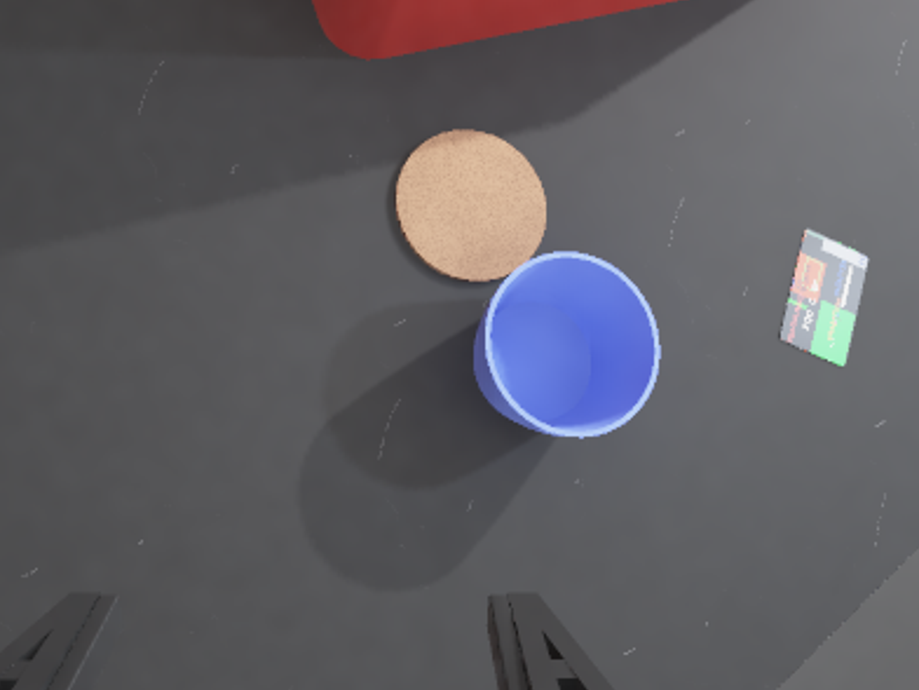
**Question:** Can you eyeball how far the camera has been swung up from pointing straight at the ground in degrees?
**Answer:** 20

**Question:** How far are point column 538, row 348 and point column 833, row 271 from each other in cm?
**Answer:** 23

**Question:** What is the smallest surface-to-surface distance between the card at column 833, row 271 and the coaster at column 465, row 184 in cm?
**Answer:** 18

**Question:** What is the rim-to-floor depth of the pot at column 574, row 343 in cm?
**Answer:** 6

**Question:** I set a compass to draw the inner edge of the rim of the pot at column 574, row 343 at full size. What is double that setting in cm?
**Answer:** 10

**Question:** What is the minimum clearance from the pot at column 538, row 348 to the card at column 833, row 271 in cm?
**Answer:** 14

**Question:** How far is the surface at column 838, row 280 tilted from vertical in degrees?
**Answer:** 90

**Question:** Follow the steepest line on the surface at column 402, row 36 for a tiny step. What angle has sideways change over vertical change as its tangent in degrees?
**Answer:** 0

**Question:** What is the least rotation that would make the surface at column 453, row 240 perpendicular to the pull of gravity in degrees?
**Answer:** 0

